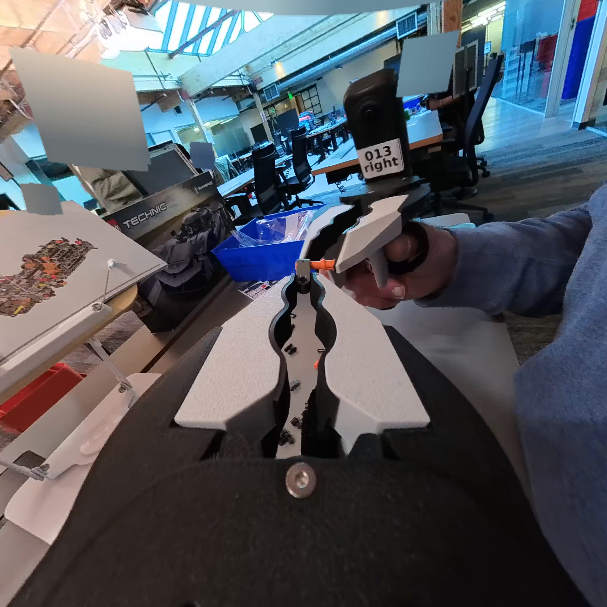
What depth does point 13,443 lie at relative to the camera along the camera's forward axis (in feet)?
1.46

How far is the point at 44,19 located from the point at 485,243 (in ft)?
19.40

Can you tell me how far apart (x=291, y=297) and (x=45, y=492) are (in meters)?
0.47

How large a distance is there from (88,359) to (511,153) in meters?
4.93

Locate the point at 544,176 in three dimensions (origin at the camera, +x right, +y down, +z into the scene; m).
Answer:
(2.151, -1.135, 2.272)

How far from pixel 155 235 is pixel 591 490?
2.281 ft

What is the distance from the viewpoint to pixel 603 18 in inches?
96.41

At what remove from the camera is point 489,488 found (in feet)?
0.17

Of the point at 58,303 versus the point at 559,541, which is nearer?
the point at 559,541

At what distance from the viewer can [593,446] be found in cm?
15.5

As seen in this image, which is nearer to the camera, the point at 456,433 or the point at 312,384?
the point at 456,433

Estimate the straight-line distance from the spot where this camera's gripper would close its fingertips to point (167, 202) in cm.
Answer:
58.6

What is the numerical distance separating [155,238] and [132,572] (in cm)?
63.0

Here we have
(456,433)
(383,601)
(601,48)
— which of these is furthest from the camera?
(601,48)

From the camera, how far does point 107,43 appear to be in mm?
3237

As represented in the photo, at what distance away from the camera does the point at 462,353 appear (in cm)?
31.2

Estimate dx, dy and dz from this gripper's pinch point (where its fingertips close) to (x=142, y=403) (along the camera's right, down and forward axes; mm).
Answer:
(-43, 42, -84)

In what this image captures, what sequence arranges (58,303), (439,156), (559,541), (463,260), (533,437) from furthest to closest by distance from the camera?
1. (439,156)
2. (58,303)
3. (463,260)
4. (533,437)
5. (559,541)

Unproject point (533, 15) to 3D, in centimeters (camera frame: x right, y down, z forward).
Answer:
(337.1, -421.8, 372.7)

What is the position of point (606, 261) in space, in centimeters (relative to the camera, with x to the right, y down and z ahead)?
(21.2, -2.9, 17.8)

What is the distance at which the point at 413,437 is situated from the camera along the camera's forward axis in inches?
2.37

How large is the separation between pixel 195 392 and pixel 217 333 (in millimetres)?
25

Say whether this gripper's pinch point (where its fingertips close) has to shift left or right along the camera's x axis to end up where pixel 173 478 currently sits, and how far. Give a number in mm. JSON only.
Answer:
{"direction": "left", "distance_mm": 25}

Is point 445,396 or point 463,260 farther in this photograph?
point 463,260

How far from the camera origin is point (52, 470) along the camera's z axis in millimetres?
357

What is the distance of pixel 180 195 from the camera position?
626 mm

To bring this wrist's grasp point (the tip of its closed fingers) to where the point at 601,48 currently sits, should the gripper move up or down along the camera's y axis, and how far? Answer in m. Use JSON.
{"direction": "up", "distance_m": 2.522}
